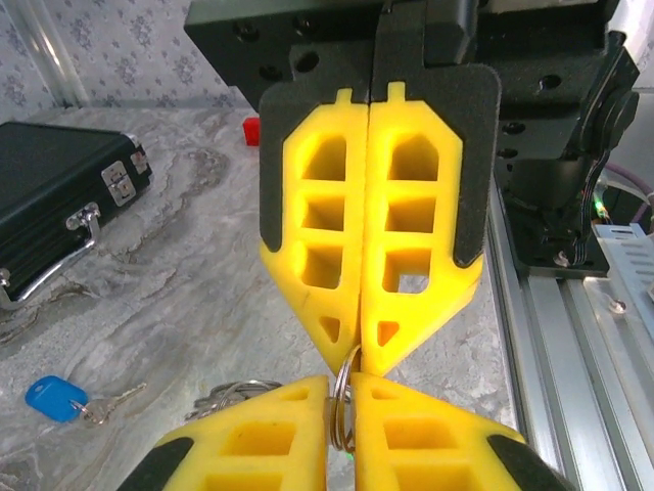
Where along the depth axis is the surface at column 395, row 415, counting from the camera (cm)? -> ~7.1 cm
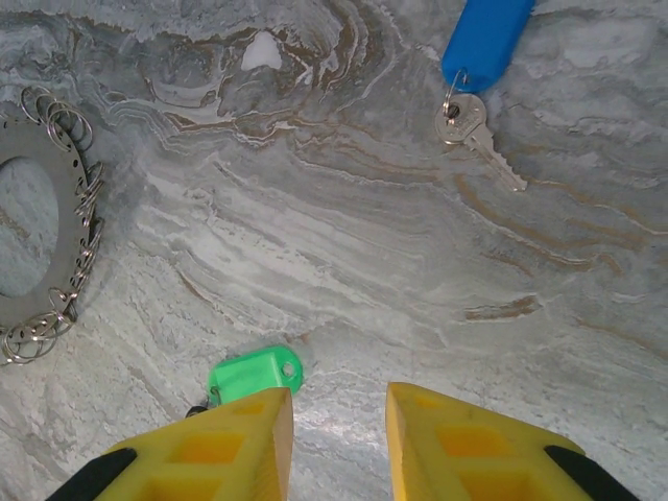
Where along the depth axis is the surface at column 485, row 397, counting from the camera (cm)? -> ~14.0 cm
